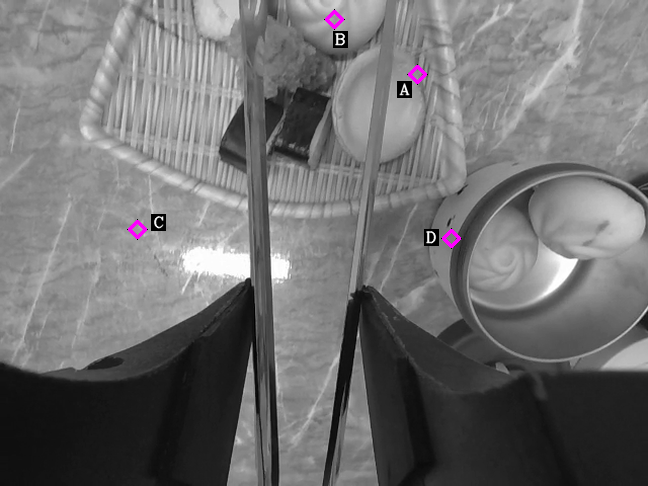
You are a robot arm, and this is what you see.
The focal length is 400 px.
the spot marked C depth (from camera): 0.290 m
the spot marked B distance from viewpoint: 0.214 m
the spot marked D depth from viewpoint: 0.233 m
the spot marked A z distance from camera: 0.228 m
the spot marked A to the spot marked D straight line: 0.097 m
